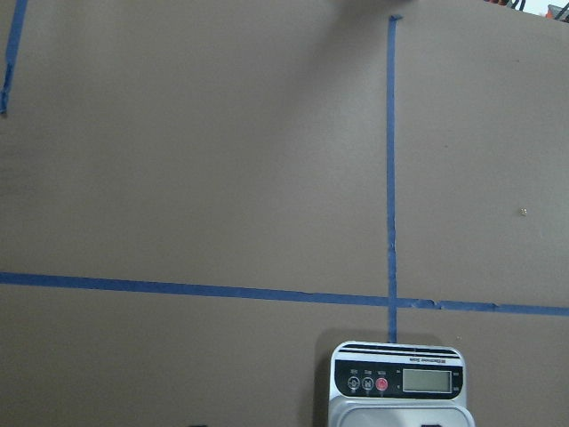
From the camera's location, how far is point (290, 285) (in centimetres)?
42.5

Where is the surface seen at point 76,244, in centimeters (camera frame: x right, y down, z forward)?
(-19.3, 2.6, 38.5)

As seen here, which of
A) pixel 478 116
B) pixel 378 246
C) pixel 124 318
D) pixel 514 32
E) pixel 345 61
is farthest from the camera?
pixel 514 32

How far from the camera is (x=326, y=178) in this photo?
0.454 meters

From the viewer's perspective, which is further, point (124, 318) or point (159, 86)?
point (159, 86)

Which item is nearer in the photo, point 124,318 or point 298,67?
point 124,318

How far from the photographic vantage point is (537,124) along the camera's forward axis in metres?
0.536

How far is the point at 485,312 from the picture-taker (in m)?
0.473

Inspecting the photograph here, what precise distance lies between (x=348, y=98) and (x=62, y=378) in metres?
0.404

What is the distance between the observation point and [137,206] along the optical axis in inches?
15.85

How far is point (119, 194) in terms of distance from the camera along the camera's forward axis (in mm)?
401

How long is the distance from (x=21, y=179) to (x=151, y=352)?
20.1cm

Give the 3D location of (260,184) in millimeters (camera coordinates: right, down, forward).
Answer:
(-26, -33, 435)

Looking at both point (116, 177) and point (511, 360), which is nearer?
point (116, 177)

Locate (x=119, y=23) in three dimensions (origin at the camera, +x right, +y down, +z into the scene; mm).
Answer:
(-172, -200, 428)

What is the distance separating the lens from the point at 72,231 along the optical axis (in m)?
0.385

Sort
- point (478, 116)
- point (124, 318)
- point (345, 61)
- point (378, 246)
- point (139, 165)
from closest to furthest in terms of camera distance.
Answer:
point (124, 318), point (139, 165), point (378, 246), point (345, 61), point (478, 116)

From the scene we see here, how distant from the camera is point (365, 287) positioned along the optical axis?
1.455 feet

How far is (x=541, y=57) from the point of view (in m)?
0.558

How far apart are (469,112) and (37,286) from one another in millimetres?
511

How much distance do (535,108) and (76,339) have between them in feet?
1.961

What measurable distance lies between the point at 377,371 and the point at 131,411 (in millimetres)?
233

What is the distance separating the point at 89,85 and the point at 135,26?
8.2 cm
